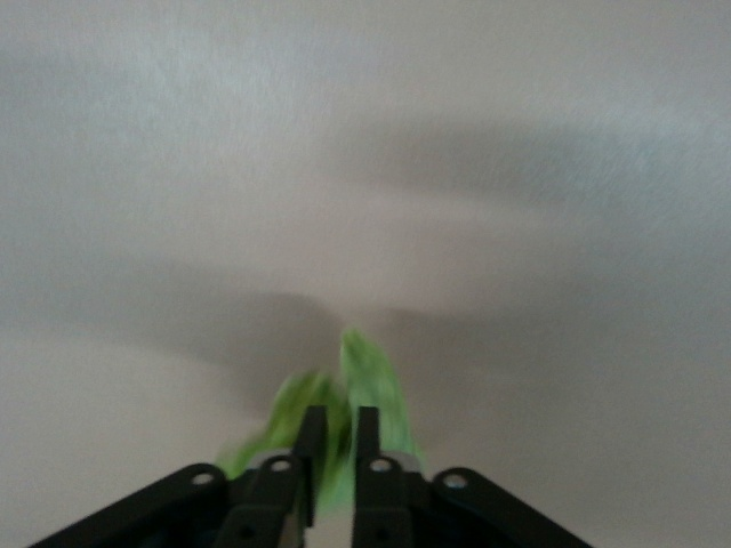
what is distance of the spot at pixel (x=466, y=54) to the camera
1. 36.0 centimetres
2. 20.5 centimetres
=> 2.
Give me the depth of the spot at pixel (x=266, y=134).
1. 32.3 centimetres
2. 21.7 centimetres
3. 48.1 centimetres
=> 2.
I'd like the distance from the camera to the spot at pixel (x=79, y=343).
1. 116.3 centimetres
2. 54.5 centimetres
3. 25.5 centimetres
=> 3.
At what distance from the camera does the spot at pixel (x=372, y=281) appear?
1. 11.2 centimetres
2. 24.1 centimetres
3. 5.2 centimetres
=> 2.
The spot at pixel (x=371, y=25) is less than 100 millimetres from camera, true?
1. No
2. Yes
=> 1.
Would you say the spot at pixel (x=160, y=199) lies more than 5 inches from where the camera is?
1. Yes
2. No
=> 1.
